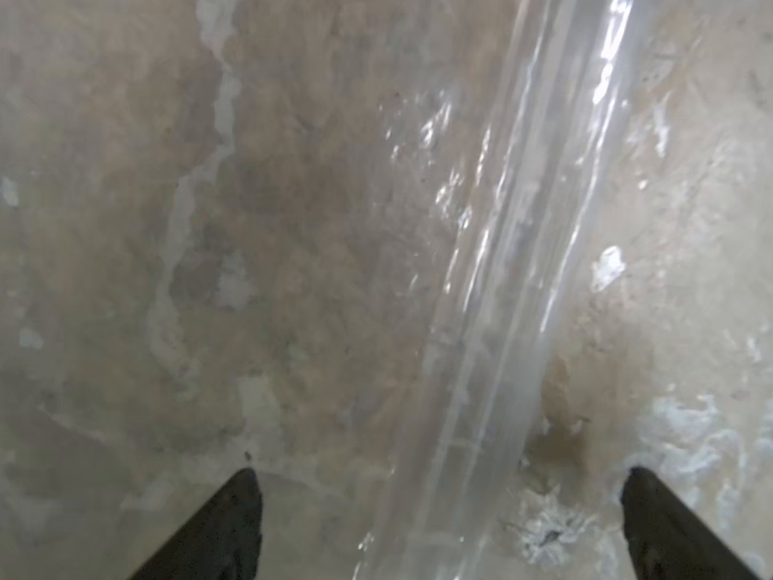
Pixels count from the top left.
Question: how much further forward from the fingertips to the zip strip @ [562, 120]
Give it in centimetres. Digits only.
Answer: 5

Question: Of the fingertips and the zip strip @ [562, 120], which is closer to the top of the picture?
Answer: the zip strip @ [562, 120]

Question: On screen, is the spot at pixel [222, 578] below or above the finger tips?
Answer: below

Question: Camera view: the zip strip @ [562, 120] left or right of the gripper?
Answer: right

